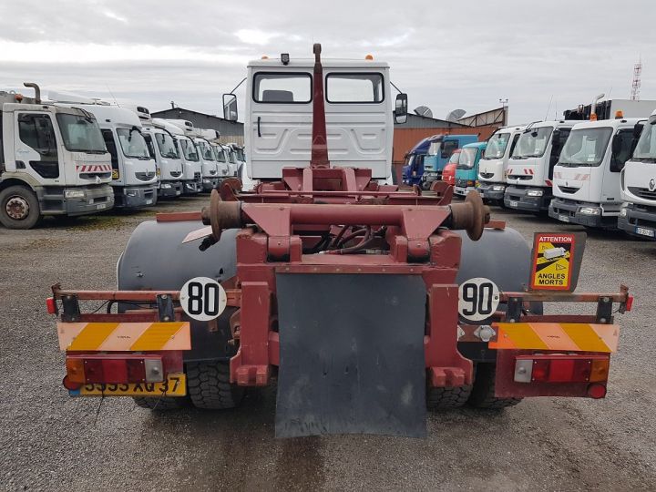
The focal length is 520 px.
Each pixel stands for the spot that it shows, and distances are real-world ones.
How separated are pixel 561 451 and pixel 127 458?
2417 mm

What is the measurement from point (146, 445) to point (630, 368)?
3.64 metres

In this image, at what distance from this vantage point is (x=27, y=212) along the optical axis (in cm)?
1143

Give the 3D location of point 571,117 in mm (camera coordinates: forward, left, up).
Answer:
(13867, -6518, 3448)

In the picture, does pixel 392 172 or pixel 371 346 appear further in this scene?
pixel 392 172

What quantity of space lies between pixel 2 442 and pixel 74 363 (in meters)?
1.08

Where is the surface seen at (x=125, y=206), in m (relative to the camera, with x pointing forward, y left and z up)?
(14.16, 5.53, 1.08)

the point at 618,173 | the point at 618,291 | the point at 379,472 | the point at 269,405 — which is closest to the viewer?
the point at 379,472

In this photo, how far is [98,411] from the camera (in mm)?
3275

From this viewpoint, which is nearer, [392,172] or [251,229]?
[251,229]

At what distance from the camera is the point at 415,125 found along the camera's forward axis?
3947 centimetres

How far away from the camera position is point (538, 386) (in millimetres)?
2457

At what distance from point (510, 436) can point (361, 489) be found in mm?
1046

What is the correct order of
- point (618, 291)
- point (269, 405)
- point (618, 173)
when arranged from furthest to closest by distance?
point (618, 173)
point (618, 291)
point (269, 405)

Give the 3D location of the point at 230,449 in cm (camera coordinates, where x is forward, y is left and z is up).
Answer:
(291, 54, -114)

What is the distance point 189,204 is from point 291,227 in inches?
666

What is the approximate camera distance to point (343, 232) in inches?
125

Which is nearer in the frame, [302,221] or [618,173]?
[302,221]

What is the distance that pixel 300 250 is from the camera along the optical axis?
2.30m

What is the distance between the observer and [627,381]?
12.7ft

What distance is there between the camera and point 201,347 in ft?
8.95

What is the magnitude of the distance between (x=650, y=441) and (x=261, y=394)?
240 centimetres

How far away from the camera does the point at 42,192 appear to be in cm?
1124
